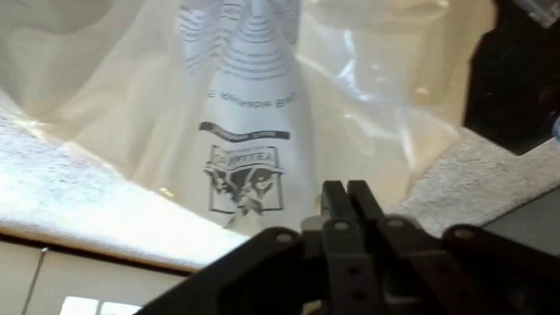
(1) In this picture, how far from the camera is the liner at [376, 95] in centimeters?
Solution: 17.9
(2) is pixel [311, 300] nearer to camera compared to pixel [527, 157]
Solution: Yes
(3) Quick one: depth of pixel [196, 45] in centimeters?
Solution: 33.1
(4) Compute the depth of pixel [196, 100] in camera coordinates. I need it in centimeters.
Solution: 30.4
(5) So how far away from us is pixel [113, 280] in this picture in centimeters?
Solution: 212.6
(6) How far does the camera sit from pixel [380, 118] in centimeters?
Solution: 21.8
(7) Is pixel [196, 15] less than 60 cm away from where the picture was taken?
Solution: Yes
